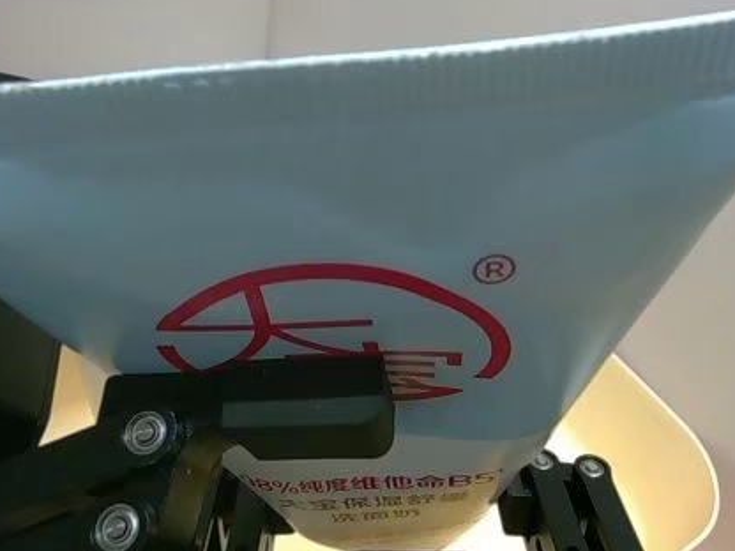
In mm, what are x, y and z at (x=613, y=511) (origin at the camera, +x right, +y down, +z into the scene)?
(49, 47, 140)

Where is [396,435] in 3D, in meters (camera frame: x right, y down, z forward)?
(0.004, 0.022, 0.097)

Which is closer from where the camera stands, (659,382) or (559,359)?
(559,359)

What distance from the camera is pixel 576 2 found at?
370mm

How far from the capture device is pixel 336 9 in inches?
23.23

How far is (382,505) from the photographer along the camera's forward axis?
0.409ft

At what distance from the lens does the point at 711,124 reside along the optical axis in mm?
52

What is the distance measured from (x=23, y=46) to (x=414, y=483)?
637 mm

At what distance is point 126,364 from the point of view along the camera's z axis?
0.271ft

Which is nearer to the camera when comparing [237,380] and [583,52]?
[583,52]

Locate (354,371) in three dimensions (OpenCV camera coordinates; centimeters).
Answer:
(-0.2, 1.1, 7.8)

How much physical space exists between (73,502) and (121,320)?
0.02 metres

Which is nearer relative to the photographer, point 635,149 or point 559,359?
point 635,149

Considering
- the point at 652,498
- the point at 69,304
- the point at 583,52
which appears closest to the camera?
the point at 583,52

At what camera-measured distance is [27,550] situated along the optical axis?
7.3 centimetres

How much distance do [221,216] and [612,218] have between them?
0.03m

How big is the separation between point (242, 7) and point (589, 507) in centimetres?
68.8

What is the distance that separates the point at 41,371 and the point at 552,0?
36.4 centimetres

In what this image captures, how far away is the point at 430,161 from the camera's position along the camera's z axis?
0.181 feet

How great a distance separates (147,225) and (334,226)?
1.7 cm

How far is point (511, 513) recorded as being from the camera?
14.7 centimetres

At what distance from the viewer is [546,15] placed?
389mm

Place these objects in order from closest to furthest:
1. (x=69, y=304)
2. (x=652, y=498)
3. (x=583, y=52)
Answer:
(x=583, y=52) → (x=69, y=304) → (x=652, y=498)
